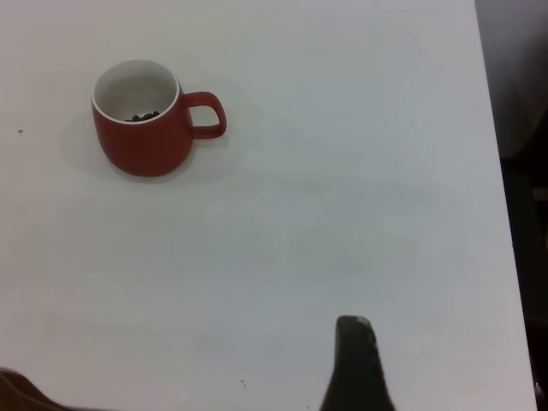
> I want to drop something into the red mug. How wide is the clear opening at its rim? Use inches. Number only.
2.9
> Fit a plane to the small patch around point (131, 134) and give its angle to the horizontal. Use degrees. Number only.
87
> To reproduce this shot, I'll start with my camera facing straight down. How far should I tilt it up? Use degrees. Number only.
28
